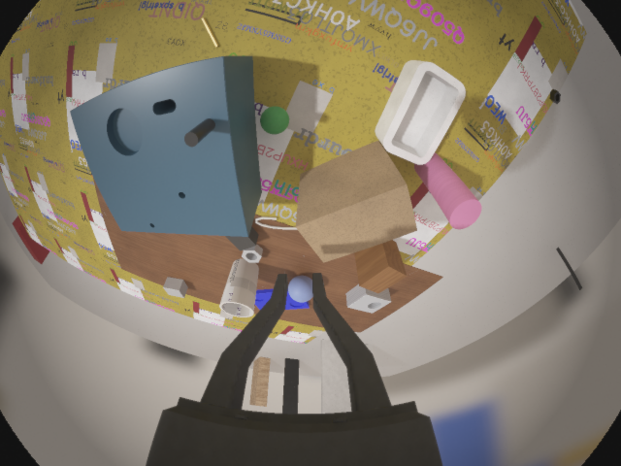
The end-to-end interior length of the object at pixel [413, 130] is 3 inches.
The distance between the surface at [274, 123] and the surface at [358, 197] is 4 inches.
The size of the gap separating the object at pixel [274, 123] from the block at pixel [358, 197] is 2 inches.
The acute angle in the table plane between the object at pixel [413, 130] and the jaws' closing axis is 71 deg.
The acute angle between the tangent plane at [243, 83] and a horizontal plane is 90 deg.
